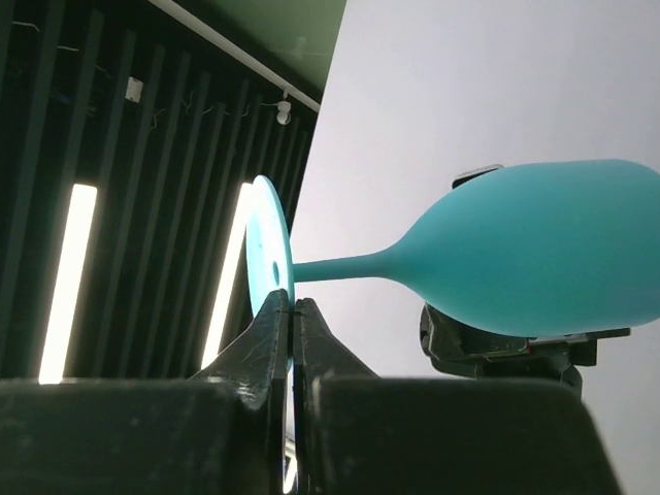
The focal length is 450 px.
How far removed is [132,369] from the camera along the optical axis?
2142 millimetres

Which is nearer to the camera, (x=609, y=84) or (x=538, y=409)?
(x=538, y=409)

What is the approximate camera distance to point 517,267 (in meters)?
0.148

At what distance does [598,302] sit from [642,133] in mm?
716

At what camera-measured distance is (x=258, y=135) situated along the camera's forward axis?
2.518 meters

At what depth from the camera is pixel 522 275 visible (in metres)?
0.148

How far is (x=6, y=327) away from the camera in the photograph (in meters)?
1.514

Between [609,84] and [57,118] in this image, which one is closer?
[609,84]

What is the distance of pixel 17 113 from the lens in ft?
4.610

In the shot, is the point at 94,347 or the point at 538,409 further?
the point at 94,347

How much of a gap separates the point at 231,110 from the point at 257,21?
0.454 metres

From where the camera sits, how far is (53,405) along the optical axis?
0.031 meters

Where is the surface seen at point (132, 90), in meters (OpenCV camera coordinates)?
(-0.801, -0.638, 1.752)

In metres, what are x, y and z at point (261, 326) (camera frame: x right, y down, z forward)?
(-0.016, 0.019, 0.104)

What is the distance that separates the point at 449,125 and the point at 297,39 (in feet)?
5.940

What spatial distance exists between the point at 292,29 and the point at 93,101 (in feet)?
3.604

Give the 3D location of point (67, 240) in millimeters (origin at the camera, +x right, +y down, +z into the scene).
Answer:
(-998, -26, 1626)

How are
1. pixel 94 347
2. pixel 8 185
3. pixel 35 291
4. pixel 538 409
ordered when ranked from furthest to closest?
pixel 94 347 → pixel 35 291 → pixel 8 185 → pixel 538 409

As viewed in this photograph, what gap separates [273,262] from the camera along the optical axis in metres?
0.155

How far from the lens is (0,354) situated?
1.520m

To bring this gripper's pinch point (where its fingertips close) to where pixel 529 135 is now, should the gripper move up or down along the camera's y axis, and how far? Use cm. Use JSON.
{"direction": "up", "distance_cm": 20.8}

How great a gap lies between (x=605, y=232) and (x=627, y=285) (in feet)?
0.063

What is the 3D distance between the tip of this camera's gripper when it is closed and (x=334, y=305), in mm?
754

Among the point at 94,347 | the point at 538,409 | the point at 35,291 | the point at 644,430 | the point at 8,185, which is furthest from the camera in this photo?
the point at 94,347

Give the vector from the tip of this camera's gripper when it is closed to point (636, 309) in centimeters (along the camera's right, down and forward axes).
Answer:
(11.7, 0.4, 0.8)

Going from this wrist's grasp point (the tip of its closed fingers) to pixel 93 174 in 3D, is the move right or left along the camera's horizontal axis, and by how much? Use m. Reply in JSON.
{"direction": "left", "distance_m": 0.924}

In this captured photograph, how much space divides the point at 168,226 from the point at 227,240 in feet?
1.498
